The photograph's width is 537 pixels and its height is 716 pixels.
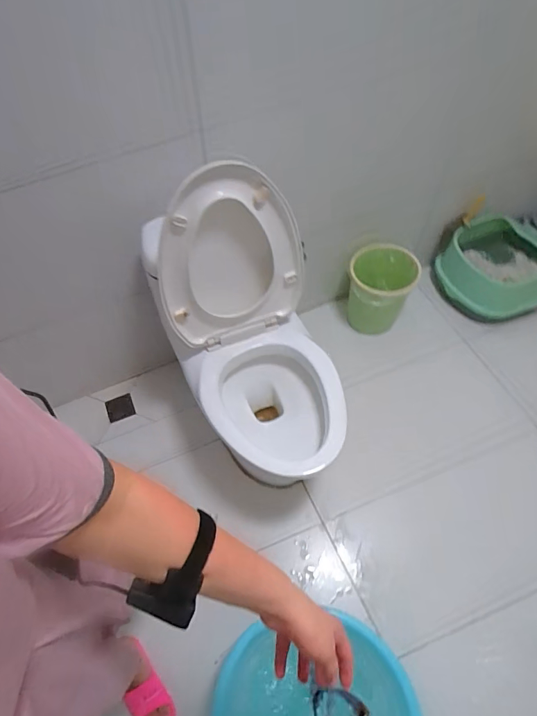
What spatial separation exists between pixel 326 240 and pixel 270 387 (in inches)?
24.34

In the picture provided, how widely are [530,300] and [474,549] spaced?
872 millimetres

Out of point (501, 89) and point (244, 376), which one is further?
point (501, 89)

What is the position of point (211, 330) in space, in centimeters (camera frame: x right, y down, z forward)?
(-15.2, -6.4, 108.9)

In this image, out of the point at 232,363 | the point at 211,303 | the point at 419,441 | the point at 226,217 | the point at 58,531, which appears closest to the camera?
the point at 58,531

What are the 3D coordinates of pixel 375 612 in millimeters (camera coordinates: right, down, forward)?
(300, 721, 1102)

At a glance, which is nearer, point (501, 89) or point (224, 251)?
point (224, 251)

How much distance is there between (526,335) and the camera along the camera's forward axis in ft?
5.068

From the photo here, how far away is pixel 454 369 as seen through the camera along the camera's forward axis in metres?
1.517

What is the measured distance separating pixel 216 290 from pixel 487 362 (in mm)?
1036

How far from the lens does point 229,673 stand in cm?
94.7

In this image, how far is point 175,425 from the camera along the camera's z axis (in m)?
1.427

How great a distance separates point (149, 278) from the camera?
1035 millimetres

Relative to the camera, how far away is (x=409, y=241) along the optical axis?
157.6cm

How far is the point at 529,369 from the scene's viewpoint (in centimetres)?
147.0

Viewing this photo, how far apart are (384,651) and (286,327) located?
2.801ft

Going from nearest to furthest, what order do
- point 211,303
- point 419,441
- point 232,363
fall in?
point 211,303 → point 232,363 → point 419,441

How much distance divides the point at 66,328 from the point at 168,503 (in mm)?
1067

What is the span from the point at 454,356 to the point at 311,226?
68.3 cm

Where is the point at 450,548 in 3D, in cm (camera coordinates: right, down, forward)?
(52.7, 56.3, 118.5)

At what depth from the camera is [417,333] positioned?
1.600 m

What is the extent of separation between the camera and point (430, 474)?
1.319 m

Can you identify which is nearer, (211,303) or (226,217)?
(226,217)
